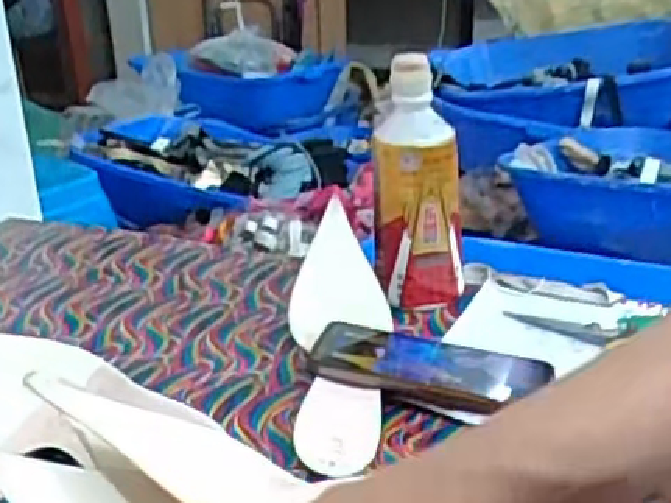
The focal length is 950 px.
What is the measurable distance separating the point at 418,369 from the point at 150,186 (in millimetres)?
1435

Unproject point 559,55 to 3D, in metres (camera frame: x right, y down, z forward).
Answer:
(0.625, -0.546, 2.664)

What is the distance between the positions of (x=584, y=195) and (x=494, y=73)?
87.2cm

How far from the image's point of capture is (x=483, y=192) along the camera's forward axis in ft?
7.440

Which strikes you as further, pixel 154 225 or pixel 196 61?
pixel 196 61

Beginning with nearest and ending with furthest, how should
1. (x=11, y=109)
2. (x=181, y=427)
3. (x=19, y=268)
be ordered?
1. (x=181, y=427)
2. (x=19, y=268)
3. (x=11, y=109)

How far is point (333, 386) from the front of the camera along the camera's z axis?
620 mm

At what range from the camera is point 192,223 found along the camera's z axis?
1966 millimetres

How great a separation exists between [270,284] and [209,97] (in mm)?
1962

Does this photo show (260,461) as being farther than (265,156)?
No

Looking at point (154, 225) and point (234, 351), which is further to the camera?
point (154, 225)

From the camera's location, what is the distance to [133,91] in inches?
102.63

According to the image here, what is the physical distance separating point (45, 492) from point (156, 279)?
1.387 feet

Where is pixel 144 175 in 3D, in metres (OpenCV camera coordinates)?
(-0.398, -0.158, 1.994)

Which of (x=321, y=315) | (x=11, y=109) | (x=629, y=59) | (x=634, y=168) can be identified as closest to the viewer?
(x=321, y=315)

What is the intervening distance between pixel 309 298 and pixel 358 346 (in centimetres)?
6.2

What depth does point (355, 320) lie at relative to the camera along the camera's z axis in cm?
71.3

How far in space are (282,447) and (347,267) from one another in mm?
176

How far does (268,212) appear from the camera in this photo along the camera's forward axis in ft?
6.071

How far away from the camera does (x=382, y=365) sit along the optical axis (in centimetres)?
63.8

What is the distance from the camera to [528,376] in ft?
2.125

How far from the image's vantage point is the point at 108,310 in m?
0.800

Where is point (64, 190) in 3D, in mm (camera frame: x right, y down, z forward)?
(-565, -126, 1999)
